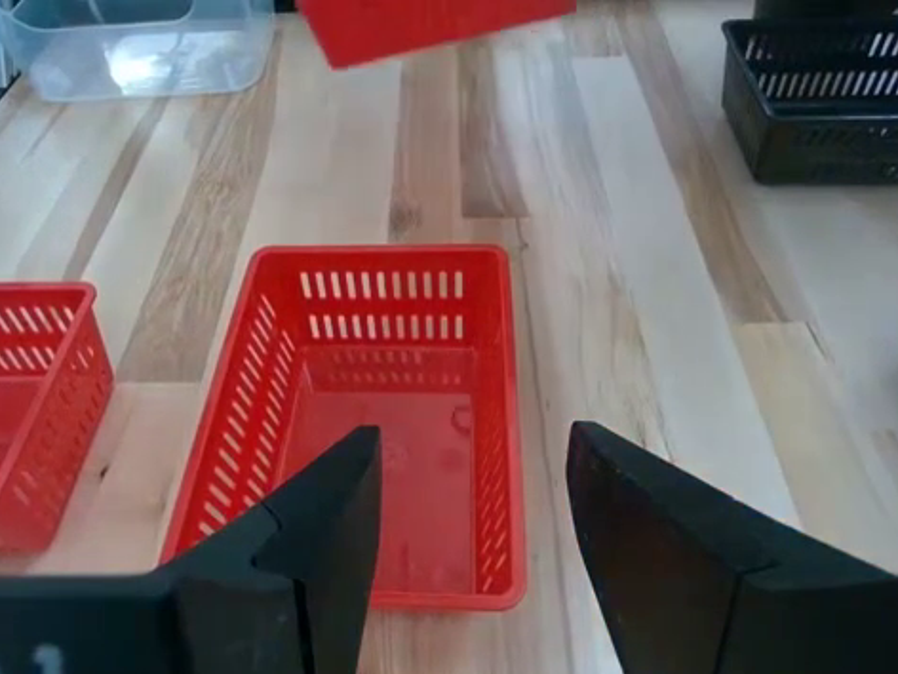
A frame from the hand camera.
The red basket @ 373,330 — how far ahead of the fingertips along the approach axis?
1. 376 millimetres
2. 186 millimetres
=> 2.
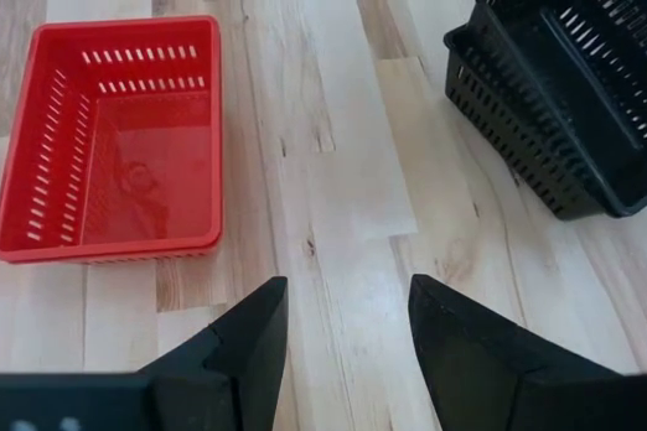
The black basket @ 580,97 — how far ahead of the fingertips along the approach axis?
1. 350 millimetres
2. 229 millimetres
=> 2.
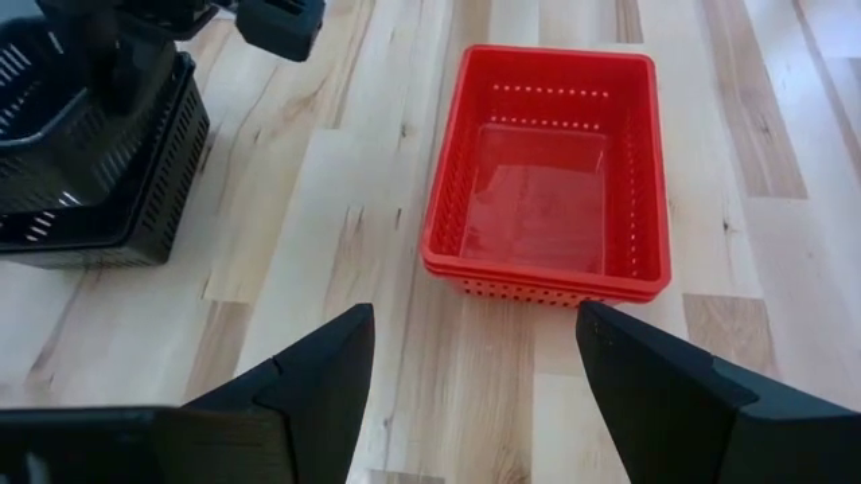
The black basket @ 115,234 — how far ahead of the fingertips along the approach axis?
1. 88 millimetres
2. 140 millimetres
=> 2.
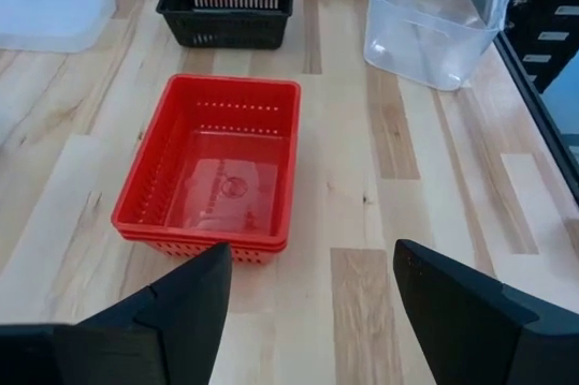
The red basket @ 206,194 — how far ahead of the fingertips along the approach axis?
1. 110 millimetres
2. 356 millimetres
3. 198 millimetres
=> 3.
